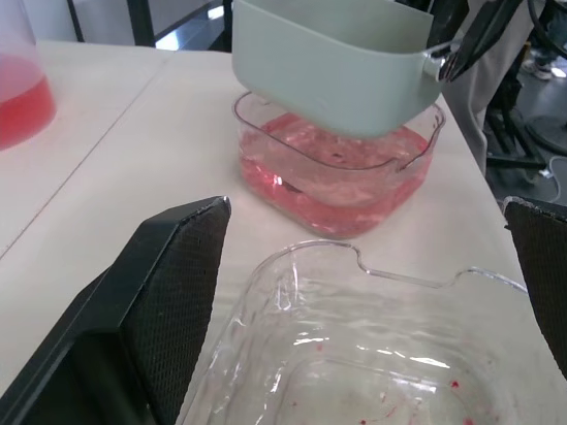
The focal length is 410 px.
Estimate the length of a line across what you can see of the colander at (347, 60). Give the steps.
Physical size: about 15.7 cm
Edges: (233, 28), (441, 87)
Apparent size = sqrt((441 - 233)^2 + (87 - 28)^2) = 216 px
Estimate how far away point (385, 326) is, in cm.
26.2
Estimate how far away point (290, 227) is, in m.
0.328
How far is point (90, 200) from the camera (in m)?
0.336
